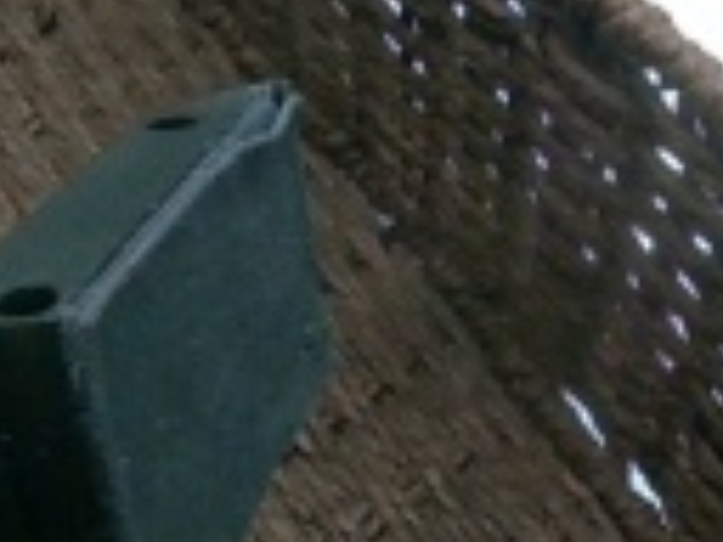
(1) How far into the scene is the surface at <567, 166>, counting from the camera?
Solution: Roughly 20.5 cm from the viewpoint.
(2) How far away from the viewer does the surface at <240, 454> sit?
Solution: I'd say 9.9 cm.
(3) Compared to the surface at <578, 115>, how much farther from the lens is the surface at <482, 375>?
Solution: Roughly 7.6 cm.
